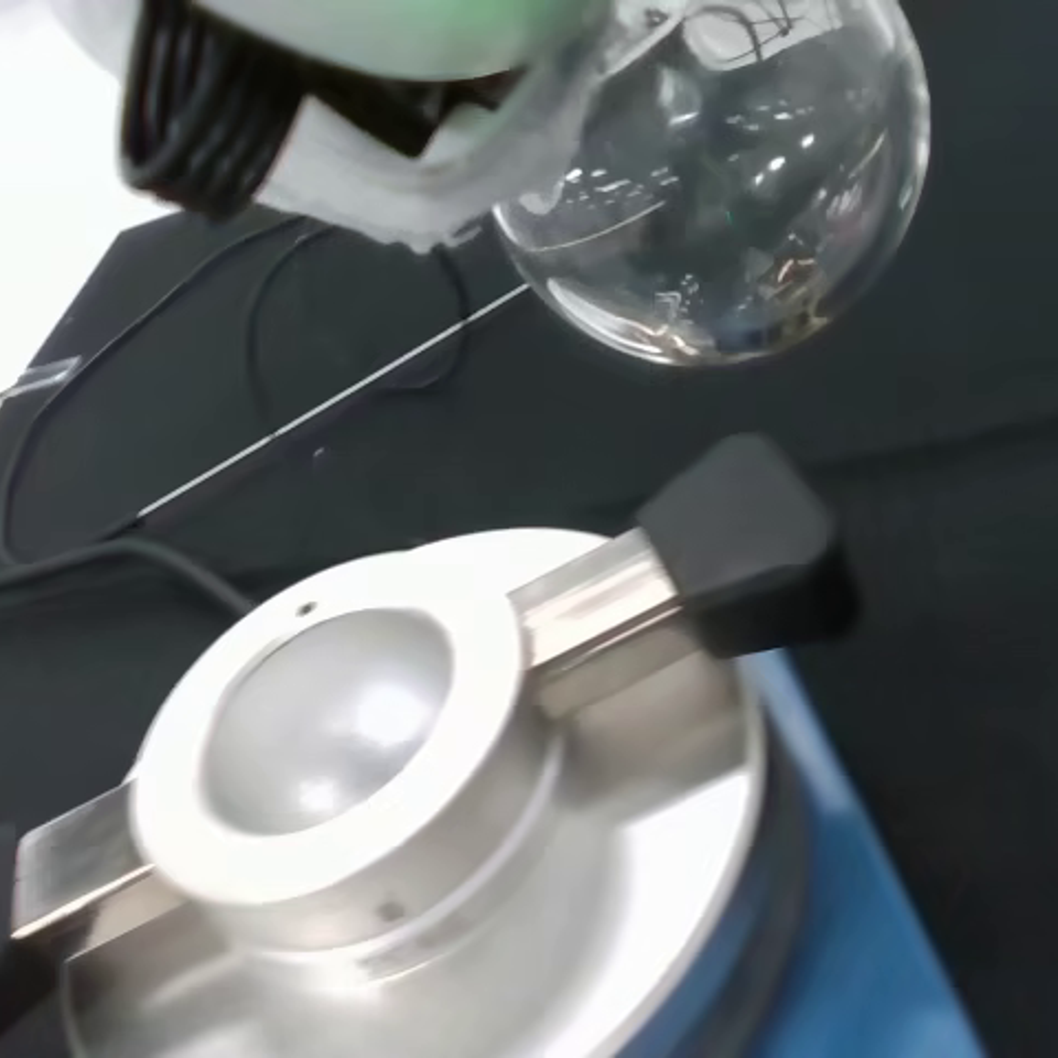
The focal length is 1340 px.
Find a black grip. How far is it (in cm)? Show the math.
Location: (743, 534)
Edge pixels: (679, 590), (827, 512)
Size in the image = √((827 − 679)² + (590 − 512)²) = 167 px
Real size ≈ 2.8 cm
Distance from the camera = focal length × real size / size in the image = 1340 × 2.8 / 167 = 22.5 cm
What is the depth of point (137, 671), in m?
0.481
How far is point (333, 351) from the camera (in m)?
0.600
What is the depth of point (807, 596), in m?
0.223
